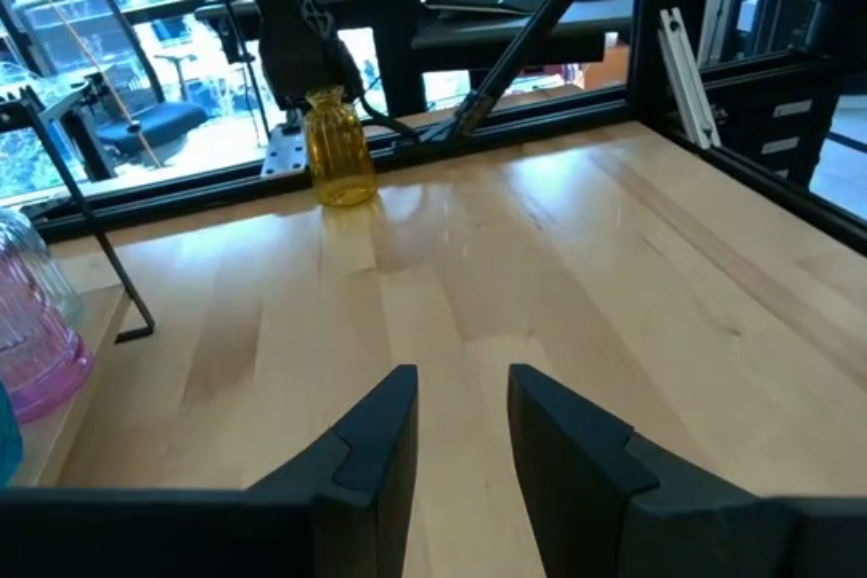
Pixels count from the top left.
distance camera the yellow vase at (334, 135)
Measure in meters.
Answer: About 0.488 m.
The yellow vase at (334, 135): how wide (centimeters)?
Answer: My estimate is 5.4 cm.
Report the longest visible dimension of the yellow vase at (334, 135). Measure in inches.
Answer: Somewhere around 4.3 in.
